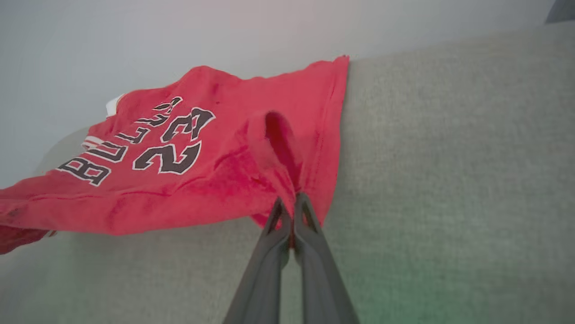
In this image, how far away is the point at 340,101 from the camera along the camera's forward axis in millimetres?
207

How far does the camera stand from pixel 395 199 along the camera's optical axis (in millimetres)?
149

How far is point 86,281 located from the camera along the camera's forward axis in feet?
0.710

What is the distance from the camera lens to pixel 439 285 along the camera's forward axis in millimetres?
119

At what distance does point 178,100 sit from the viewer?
1.042 feet

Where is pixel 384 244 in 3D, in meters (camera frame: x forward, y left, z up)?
(0.138, -0.061, -0.052)

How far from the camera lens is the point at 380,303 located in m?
0.124

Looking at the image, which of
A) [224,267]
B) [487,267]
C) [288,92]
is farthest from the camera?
[288,92]

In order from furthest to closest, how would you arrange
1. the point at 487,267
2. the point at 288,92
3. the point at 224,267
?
the point at 288,92, the point at 224,267, the point at 487,267

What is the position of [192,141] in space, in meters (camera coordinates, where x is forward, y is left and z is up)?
(0.246, 0.105, 0.022)

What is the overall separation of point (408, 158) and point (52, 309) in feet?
1.237

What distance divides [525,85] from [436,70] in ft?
0.211

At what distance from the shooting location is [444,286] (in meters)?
0.118

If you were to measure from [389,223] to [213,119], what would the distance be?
0.217m

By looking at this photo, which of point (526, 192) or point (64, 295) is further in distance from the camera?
point (64, 295)

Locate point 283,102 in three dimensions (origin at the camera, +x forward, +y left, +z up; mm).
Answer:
(239, 3, 64)

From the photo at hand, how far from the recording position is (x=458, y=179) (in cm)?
14.3

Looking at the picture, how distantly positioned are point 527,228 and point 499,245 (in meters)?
0.019

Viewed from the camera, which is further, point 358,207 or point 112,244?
point 112,244

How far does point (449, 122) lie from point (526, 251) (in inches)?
3.73

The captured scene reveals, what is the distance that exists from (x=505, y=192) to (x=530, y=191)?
0.54 inches

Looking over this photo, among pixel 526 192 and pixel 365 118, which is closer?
pixel 526 192

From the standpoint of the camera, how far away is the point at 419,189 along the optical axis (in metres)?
0.147
